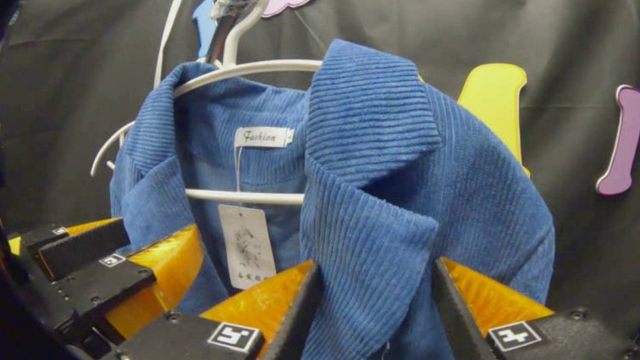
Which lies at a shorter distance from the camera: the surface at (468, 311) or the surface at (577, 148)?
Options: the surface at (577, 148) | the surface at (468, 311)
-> the surface at (468, 311)
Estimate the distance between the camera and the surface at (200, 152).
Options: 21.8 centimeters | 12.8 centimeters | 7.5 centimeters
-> 21.8 centimeters
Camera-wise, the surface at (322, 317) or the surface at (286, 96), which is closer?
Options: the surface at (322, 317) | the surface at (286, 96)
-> the surface at (322, 317)
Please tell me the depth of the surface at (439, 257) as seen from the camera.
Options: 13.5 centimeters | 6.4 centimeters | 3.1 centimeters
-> 13.5 centimeters
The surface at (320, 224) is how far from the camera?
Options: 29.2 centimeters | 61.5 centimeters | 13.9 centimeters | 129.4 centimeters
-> 13.9 centimeters
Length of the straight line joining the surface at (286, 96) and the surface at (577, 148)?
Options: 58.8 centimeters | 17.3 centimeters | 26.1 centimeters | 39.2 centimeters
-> 58.8 centimeters
